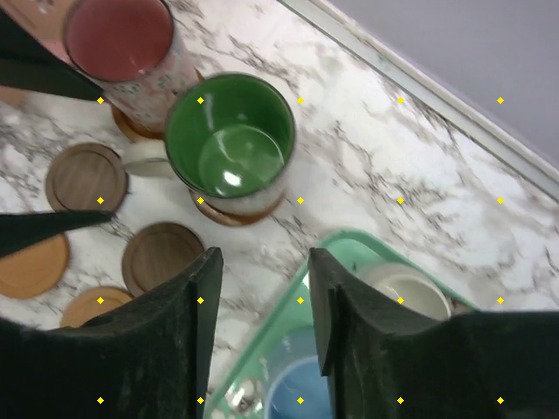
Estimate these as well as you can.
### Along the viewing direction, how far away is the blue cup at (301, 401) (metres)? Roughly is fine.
0.35 m.

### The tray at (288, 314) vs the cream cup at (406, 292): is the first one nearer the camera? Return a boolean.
False

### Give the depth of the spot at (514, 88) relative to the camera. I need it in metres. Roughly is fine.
0.35 m.

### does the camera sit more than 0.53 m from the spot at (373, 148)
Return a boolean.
False

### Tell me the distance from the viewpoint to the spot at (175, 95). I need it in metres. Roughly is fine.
0.31 m.

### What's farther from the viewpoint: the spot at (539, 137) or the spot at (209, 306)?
The spot at (539, 137).

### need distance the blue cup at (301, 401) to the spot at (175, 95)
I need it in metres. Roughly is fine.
0.32 m.

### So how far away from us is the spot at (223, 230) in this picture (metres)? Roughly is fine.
0.38 m.

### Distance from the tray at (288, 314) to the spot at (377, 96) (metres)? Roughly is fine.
0.27 m.

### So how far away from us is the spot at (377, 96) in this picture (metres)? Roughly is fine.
0.40 m.

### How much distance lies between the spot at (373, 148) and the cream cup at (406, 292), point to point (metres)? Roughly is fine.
0.17 m.

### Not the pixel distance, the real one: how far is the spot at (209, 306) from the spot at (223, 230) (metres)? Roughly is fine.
0.26 m.

